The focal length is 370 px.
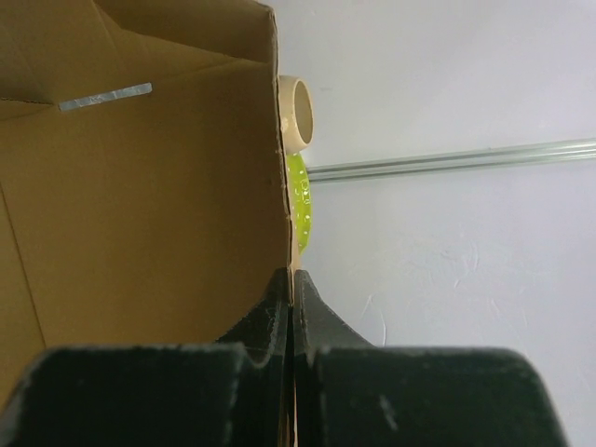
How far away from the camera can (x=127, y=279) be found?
0.200 m

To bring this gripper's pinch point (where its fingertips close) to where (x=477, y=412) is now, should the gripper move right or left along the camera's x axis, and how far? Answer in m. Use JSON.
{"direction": "right", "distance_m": 0.017}

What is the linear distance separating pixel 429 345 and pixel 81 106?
56.6 cm

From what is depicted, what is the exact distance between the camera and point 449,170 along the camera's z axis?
745mm

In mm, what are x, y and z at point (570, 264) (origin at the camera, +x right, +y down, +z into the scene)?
(441, 64, 579)

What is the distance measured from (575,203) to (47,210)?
759mm

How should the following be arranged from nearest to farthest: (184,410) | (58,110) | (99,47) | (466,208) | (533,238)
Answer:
(184,410)
(99,47)
(58,110)
(533,238)
(466,208)

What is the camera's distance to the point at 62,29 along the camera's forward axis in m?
0.161

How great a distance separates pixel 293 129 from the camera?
43.4 cm

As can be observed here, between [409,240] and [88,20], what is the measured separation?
62.3cm

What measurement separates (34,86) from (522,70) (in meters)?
0.651

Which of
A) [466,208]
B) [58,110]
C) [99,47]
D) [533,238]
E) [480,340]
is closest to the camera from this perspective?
[99,47]

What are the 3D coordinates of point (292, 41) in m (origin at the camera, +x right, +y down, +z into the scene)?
(-0.005, -0.296, 0.585)

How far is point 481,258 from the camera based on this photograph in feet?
2.061

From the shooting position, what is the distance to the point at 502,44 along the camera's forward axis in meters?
0.544

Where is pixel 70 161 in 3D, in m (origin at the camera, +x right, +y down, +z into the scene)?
(-0.124, -0.034, 0.198)

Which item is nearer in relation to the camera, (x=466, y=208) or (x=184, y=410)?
(x=184, y=410)

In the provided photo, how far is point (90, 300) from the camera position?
0.669 feet

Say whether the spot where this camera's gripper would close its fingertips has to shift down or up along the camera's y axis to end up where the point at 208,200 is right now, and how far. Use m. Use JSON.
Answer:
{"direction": "up", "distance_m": 0.033}

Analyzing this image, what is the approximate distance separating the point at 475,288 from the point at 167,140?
57.3cm

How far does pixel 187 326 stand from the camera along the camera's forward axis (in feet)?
0.612

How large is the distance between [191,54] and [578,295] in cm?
64.5

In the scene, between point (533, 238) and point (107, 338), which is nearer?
point (107, 338)

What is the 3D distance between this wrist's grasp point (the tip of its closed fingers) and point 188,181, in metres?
0.081

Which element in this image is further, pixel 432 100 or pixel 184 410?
pixel 432 100

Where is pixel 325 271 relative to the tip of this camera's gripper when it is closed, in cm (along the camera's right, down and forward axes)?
(5.9, 7.0, 55.6)

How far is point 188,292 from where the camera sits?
190 millimetres
